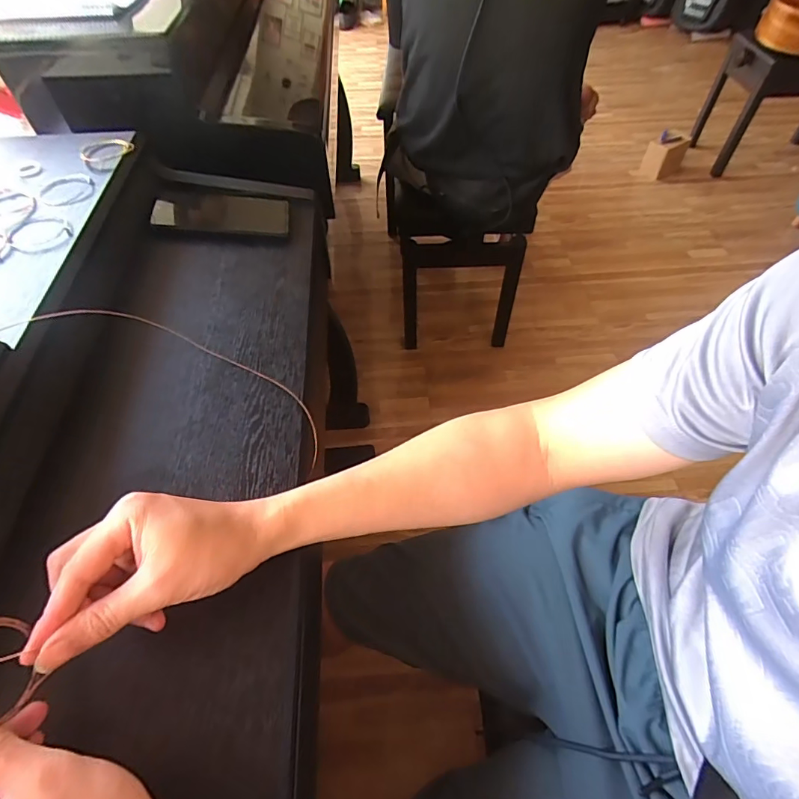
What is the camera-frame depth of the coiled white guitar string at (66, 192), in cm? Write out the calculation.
Edge pixels: (39, 197), (95, 184)
Physical size across the line of sight ≈ 5.9 cm
Size in the image = sqrt((95 - 39)^2 + (197 - 184)^2) = 57 px
Focal length ≈ 460 px
Depth = focal length * physical size / size in the image = 460 * 5.9 / 57 = 47.6 cm
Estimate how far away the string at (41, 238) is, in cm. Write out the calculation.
Edge pixels: (0, 242), (73, 231)
Physical size across the line of sight ≈ 7.0 cm
Size in the image = sqrt((73 - 0)^2 + (242 - 231)^2) = 74 px
Depth = focal length * physical size / size in the image = 460 * 7.0 / 74 = 43.5 cm
